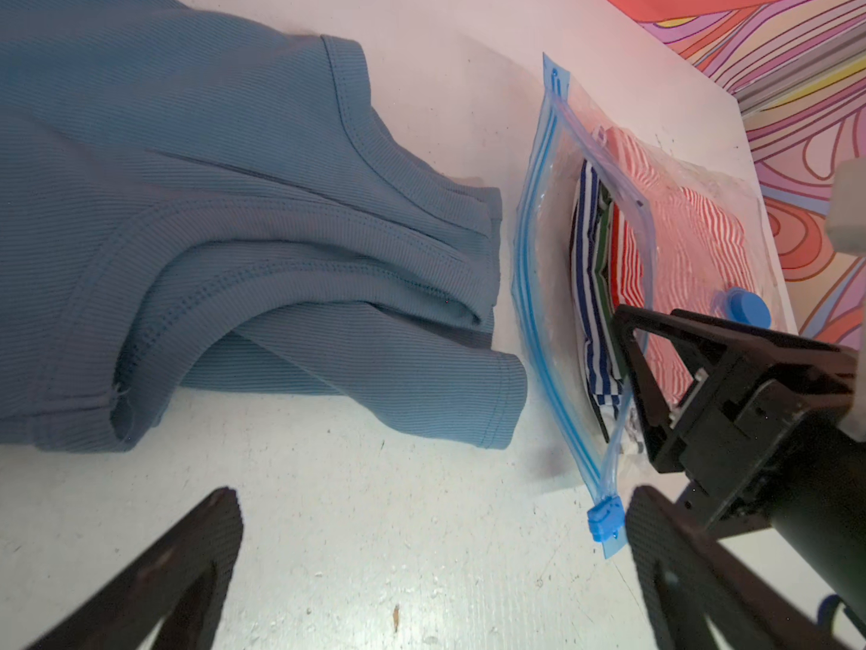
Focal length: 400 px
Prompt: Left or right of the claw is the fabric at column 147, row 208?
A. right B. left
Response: B. left

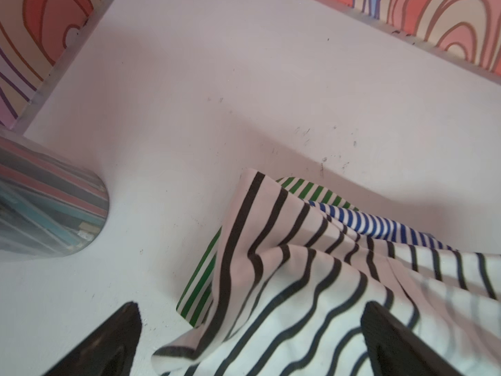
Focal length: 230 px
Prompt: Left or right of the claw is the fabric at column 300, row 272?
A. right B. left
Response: A. right

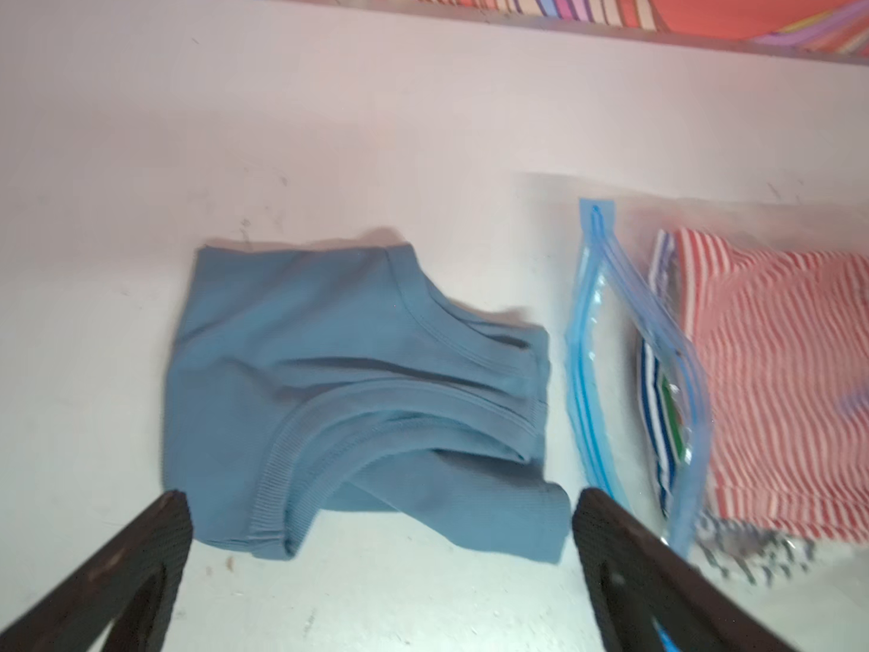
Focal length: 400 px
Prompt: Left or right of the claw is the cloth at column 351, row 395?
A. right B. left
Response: B. left

